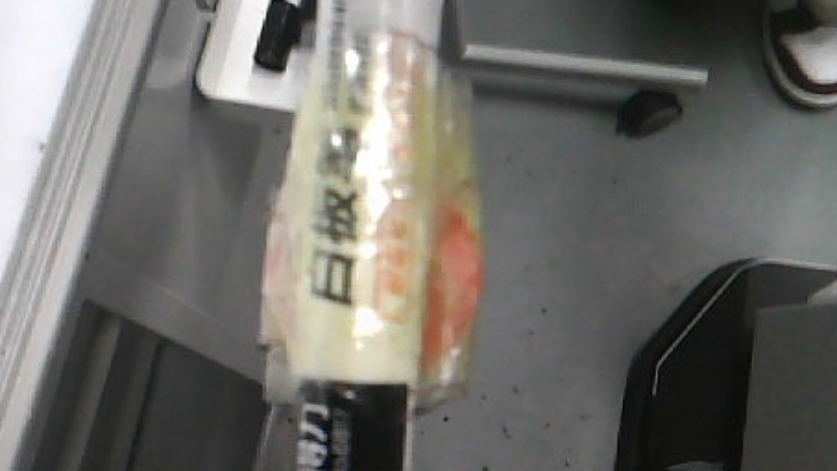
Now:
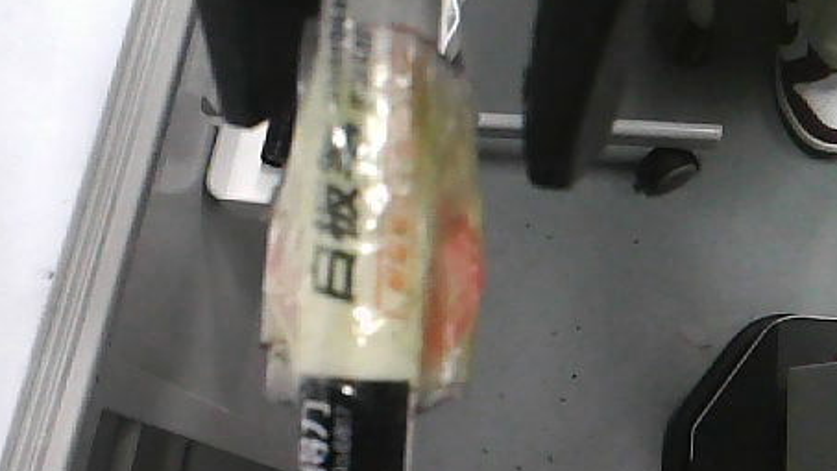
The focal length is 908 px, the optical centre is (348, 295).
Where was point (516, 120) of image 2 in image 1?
[506, 56]
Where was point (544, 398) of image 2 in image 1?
[513, 331]
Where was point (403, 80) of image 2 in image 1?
moved
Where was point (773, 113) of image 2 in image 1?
[758, 62]
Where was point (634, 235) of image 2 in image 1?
[613, 174]
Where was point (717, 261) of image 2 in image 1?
[693, 204]
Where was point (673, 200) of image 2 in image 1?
[653, 143]
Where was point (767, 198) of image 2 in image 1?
[747, 144]
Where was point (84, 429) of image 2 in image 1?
[70, 308]
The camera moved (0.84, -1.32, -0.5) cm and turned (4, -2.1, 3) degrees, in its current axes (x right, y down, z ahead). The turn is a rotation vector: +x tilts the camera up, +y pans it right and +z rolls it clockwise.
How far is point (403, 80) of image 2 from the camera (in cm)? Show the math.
Same point in image 1: it moved, so can't triangulate
Estimated depth ≈ 10.5 cm
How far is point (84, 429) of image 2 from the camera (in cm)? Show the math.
Same point in image 1: (70, 308)
Lens distortion: small
Corrected for the turn = (70, 308) rotated by (-4, 2.1, -3) degrees = (108, 385)
Parallax in y = 385 - 429 = -44 px
Pixels from centre = 385 - 295 = 90 px
Depth = (focal length * move down - pixels from centre * move ahead) / parallax = (908 * (-1.32) - 90 * (-0.5)) / (-44) = (-1198.56 - (-45)) / (-44) = -1153.56 / (-44) = 26.2 cm
